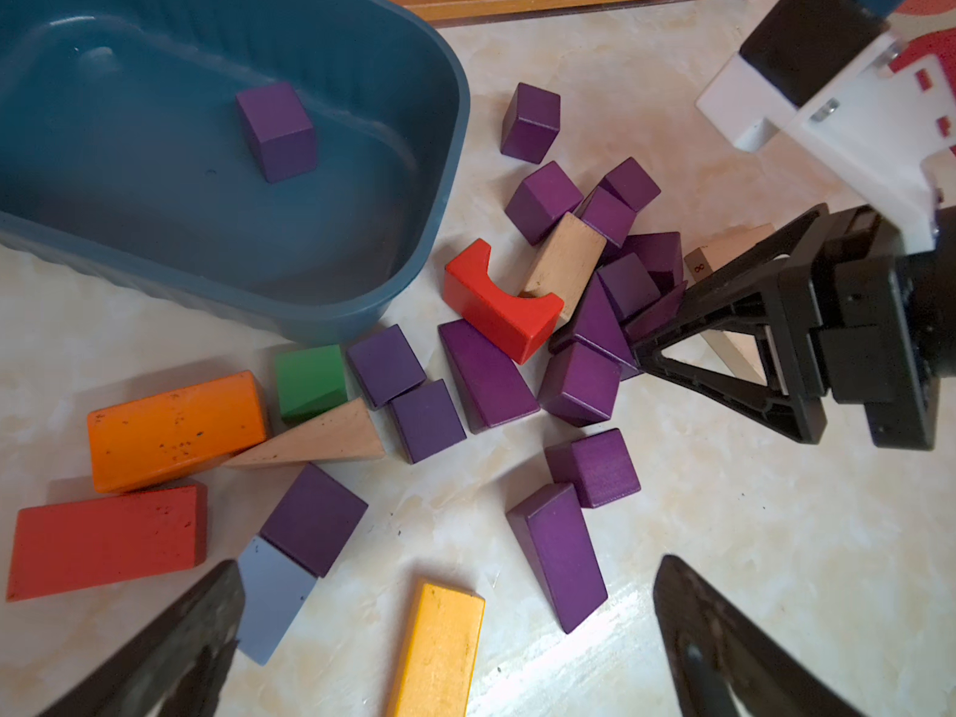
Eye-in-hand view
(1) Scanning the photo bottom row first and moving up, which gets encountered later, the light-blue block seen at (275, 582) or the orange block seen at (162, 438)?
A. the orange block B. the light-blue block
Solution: A
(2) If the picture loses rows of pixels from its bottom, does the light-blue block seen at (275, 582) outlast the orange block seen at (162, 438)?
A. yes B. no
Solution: B
